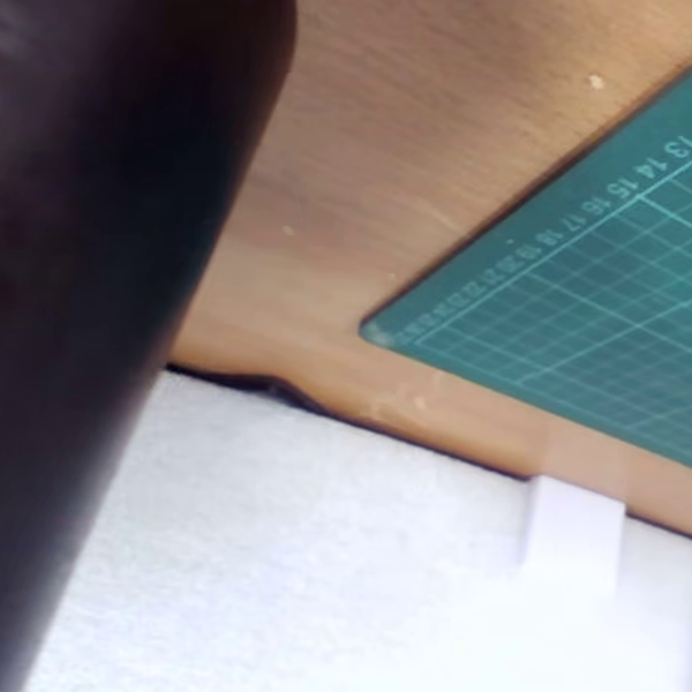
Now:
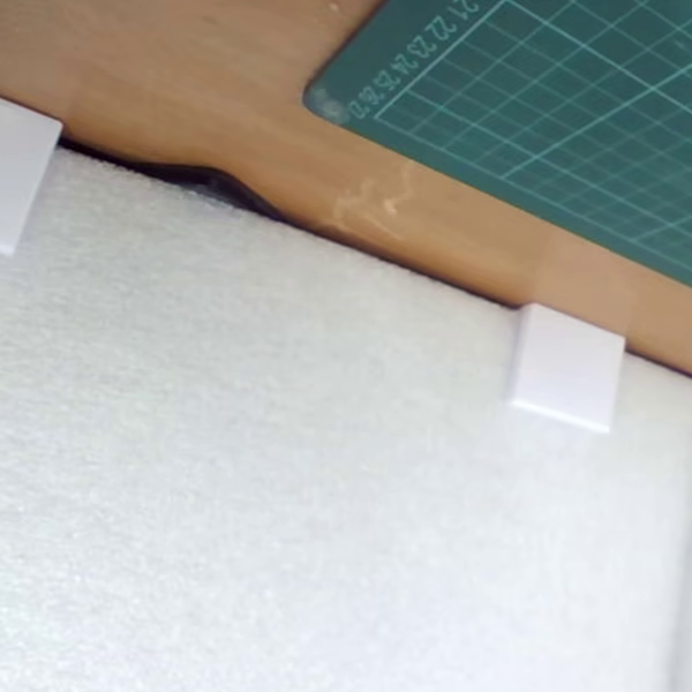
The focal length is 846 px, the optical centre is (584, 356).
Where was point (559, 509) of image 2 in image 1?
[569, 668]
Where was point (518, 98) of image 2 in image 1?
[532, 331]
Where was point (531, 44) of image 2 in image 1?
[543, 298]
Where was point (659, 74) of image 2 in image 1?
[642, 317]
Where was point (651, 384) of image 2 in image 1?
[651, 544]
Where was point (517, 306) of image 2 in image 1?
[527, 478]
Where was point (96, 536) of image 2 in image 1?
out of view
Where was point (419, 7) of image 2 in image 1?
[458, 275]
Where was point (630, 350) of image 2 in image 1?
[630, 514]
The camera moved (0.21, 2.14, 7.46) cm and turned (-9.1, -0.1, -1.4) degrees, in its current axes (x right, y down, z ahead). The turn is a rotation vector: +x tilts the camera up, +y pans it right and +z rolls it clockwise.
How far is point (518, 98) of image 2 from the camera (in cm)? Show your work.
Match in image 1: (532, 331)
Lens distortion: small
With the camera's turn undone = (532, 331) rotated by (9.1, 0.1, 1.4) degrees = (535, 193)
Shift in y = 193 - 98 = 95 px
Pixels from centre = 193 - 356 = -163 px
Depth = (focal length * move down - pixels from centre * move ahead) / shift = (846 * 2.14 - (-163) * 7.46) / 95 = (1810.44 - (-1215.98)) / 95 = 3026.42 / 95 = 31.9 cm
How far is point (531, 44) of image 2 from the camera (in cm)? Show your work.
Match in image 1: (543, 298)
Lens distortion: small
With the camera's turn undone = (543, 298) rotated by (9.1, 0.1, 1.4) degrees = (547, 159)
Shift in y = 159 - 44 = 115 px
Pixels from centre = 159 - 356 = -197 px
Depth = (focal length * move down - pixels from centre * move ahead) / shift = (846 * 2.14 - (-197) * 7.46) / 115 = (1810.44 - (-1469.62)) / 115 = 3280.06 / 115 = 28.5 cm
